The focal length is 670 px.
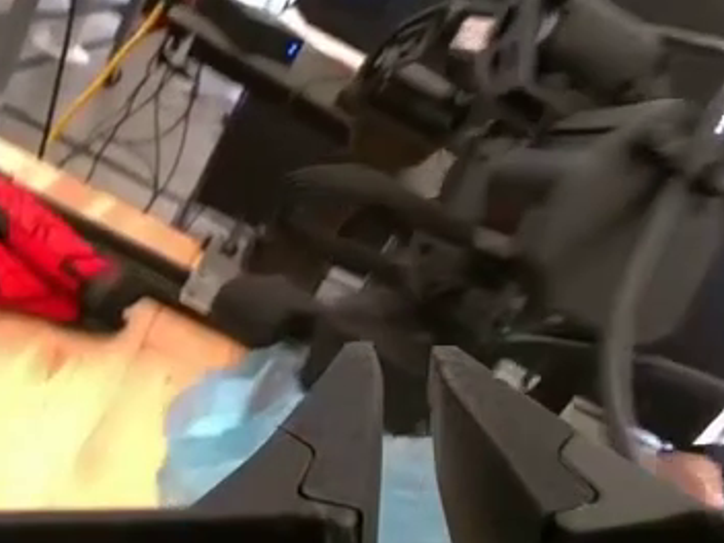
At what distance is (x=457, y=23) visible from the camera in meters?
0.469

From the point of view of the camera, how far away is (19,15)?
2.305 m

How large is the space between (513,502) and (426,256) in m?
0.228

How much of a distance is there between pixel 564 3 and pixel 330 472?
0.920ft

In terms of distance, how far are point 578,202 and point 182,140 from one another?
2806mm

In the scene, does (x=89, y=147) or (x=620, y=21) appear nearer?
(x=620, y=21)

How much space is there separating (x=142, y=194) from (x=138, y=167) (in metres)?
0.229

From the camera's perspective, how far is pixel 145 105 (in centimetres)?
293.4

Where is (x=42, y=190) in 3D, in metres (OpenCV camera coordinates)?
(-0.397, -0.101, 0.816)

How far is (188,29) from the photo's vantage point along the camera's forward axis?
41.47 inches

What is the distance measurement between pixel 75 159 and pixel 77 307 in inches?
85.21

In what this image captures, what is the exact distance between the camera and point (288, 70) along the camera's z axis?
3.482 ft

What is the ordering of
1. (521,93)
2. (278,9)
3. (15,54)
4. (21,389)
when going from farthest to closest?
(15,54) > (278,9) > (21,389) > (521,93)

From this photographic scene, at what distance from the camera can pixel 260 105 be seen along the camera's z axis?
106.2 centimetres

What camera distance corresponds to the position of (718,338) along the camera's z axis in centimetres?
302.1

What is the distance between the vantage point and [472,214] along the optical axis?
28.5 cm

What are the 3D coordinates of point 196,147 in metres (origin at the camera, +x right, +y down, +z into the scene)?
(-0.707, -0.531, 2.823)

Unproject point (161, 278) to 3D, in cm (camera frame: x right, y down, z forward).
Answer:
(-23.8, 0.8, 78.6)

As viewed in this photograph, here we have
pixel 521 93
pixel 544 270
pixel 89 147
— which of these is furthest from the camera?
pixel 89 147

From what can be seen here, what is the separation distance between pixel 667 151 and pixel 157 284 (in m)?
0.644

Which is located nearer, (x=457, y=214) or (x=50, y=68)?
(x=457, y=214)

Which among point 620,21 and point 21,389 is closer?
point 620,21

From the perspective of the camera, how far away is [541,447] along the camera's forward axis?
0.231 ft
